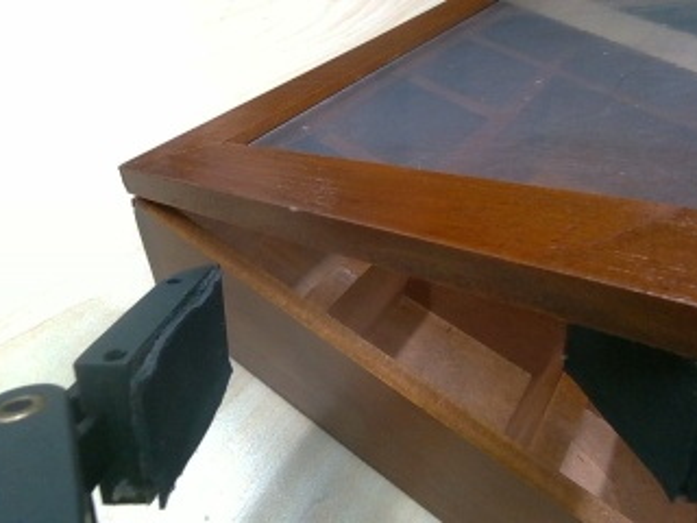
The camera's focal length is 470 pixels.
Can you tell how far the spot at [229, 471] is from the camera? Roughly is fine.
I'd estimate 6 inches.
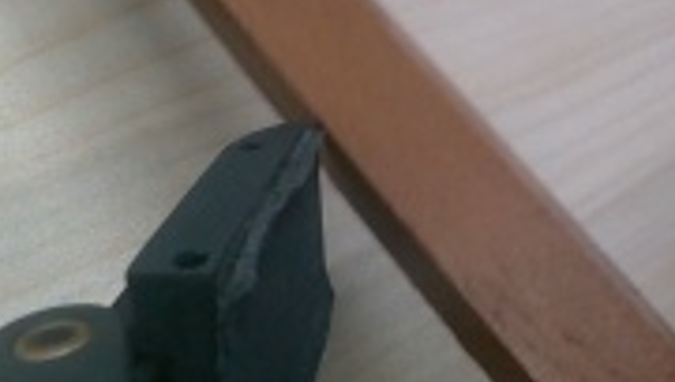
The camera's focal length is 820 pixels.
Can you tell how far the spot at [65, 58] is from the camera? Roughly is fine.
I'd estimate 6 inches.
